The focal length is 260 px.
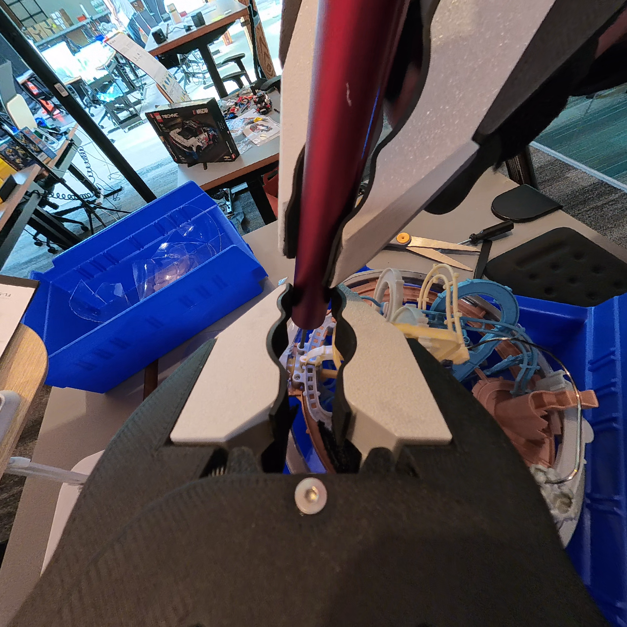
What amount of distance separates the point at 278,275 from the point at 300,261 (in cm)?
29.9

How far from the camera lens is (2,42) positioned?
12.637 ft

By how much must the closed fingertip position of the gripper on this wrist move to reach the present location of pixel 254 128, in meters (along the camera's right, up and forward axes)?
(-0.344, 1.070, 1.392)

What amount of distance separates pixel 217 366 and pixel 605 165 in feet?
8.322

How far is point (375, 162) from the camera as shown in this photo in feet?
0.271

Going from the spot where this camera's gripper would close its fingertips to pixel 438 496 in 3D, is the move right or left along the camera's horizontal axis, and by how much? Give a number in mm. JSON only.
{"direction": "right", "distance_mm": 23}

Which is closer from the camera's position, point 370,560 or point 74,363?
point 370,560

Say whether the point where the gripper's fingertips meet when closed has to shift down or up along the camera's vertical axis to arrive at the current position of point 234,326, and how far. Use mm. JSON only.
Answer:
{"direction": "down", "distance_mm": 20}

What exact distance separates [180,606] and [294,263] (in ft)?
1.288

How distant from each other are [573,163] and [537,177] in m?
0.235

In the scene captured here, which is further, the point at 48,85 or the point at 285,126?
the point at 48,85

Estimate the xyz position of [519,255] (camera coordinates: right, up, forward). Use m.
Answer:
(0.234, 0.066, 0.299)

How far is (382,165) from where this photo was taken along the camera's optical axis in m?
0.082

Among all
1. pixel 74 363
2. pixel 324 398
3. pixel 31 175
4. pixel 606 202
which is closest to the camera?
pixel 324 398

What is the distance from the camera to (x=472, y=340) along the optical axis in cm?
22.9

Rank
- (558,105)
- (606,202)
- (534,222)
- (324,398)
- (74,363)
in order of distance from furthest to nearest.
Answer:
(606,202)
(534,222)
(74,363)
(324,398)
(558,105)

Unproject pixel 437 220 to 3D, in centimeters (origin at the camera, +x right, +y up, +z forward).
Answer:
(18.0, 13.5, 38.2)

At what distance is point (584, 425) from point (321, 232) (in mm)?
193

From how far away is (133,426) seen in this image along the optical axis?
0.214ft

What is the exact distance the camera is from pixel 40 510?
0.299 m

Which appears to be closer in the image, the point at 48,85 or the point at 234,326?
the point at 234,326

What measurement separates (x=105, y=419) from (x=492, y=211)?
0.593 m

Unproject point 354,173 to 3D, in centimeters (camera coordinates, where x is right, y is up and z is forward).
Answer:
(1.3, 4.4, 8.3)

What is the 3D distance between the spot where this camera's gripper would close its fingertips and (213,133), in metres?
1.526

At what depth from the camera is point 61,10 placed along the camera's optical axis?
4.348 metres

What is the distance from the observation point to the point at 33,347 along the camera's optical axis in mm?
201

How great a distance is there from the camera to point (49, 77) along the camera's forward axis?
0.825 meters
